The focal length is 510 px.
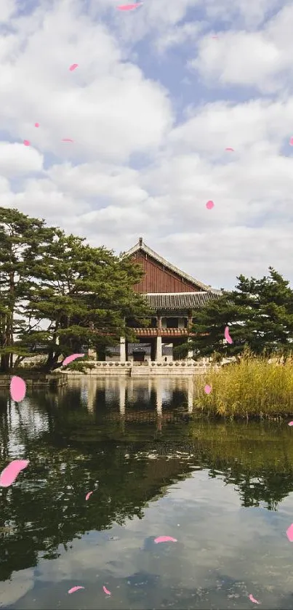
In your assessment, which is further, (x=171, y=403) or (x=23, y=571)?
(x=171, y=403)

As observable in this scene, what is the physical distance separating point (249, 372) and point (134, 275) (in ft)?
83.9

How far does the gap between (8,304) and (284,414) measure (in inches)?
690

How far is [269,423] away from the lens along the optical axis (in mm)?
14523

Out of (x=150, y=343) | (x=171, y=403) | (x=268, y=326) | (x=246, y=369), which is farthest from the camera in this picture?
(x=150, y=343)

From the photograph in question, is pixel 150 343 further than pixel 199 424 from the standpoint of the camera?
Yes

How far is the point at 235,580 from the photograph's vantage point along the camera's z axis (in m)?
5.07

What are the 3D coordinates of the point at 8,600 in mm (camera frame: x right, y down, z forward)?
(-1275, 2732, 4742)

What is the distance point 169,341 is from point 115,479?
45.7m

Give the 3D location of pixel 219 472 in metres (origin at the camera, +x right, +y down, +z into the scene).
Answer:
(1.29, 2.97, 9.08)

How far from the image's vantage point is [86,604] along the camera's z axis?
467cm

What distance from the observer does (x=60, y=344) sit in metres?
28.9

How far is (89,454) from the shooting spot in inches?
416

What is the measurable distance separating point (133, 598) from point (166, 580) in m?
0.45

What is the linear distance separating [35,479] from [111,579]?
3781 millimetres

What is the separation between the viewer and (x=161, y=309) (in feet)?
161

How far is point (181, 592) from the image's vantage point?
16.0 feet

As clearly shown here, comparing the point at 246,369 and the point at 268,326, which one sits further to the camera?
the point at 268,326

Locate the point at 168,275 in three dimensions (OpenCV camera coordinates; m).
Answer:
(2.26, -3.09, 53.22)

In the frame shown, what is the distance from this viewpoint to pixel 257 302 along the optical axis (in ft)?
97.1

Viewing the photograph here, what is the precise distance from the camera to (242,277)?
2909 centimetres

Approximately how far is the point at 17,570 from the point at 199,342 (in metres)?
24.1

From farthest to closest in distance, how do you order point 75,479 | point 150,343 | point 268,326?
point 150,343 > point 268,326 > point 75,479
